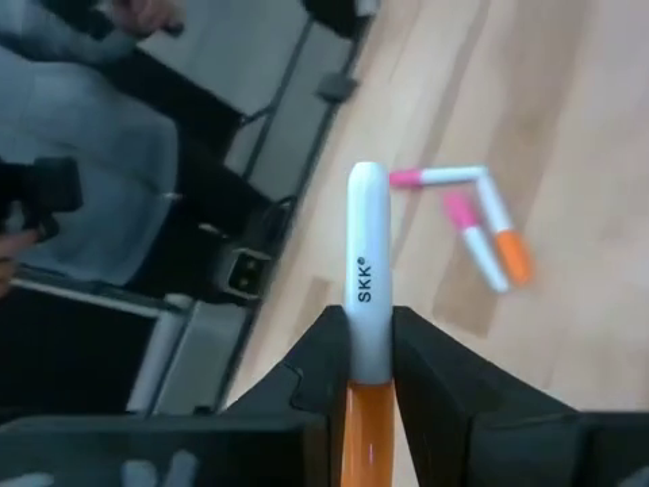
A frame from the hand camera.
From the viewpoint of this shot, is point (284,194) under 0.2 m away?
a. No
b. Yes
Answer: a. No
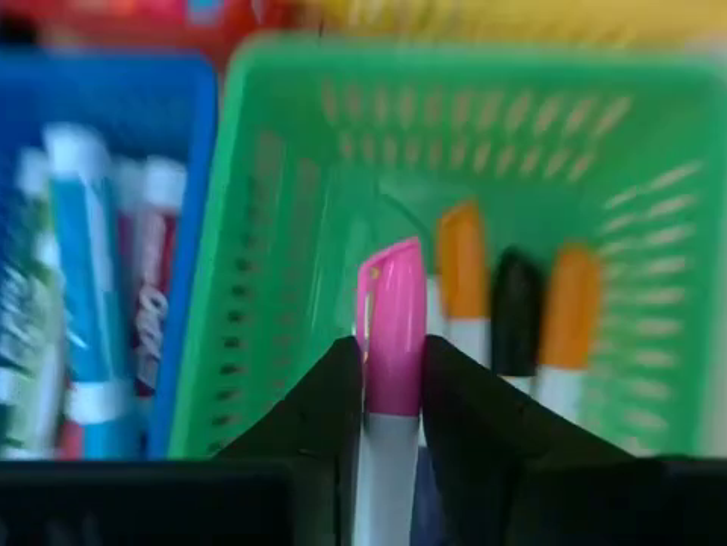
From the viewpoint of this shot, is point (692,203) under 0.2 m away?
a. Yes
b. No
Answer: a. Yes
